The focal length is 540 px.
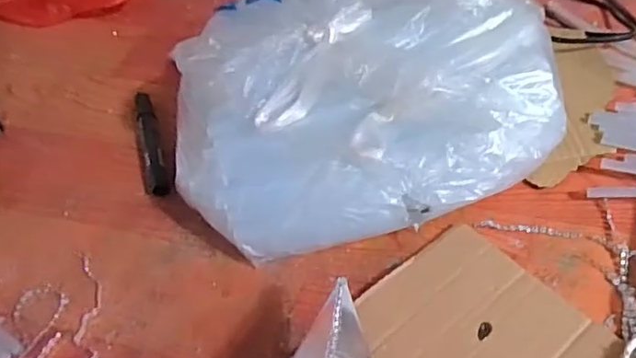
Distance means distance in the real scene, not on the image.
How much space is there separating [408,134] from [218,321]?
0.603 feet

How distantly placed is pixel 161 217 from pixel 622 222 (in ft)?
1.178

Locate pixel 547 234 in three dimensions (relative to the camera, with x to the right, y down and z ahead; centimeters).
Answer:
(16.9, 4.0, 37.7)

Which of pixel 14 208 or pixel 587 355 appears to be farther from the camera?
pixel 14 208

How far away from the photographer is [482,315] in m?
0.339

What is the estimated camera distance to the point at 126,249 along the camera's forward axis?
0.441 m

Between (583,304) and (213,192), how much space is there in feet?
0.870

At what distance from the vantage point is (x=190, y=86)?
429mm

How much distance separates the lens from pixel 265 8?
18.61 inches

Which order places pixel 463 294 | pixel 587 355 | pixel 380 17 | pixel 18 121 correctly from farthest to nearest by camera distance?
pixel 18 121 → pixel 380 17 → pixel 463 294 → pixel 587 355

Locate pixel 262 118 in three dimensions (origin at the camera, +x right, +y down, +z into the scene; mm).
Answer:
(-36, -41, 389)

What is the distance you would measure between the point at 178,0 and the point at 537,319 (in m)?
0.553

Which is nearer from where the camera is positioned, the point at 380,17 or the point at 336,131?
the point at 336,131

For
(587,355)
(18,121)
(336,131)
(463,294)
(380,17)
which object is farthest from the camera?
(18,121)

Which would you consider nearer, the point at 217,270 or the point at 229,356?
the point at 229,356

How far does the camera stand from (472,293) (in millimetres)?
351

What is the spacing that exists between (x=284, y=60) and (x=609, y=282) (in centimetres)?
28.2

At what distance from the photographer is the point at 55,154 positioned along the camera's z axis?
0.531m

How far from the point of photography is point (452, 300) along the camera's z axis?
34.9cm

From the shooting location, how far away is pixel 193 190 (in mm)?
409

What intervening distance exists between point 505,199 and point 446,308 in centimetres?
11.1

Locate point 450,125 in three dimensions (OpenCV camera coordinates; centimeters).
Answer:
(9.4, -3.8, 37.9)

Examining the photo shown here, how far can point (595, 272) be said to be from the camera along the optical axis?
34.7cm
